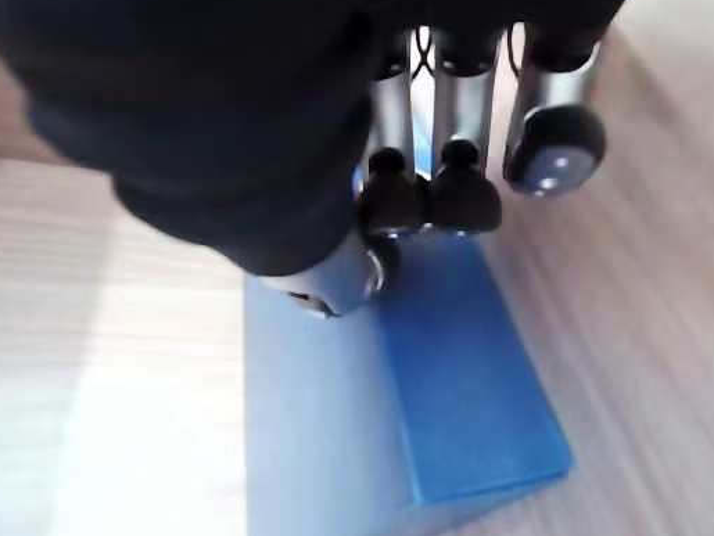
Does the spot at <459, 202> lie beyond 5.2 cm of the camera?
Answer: Yes
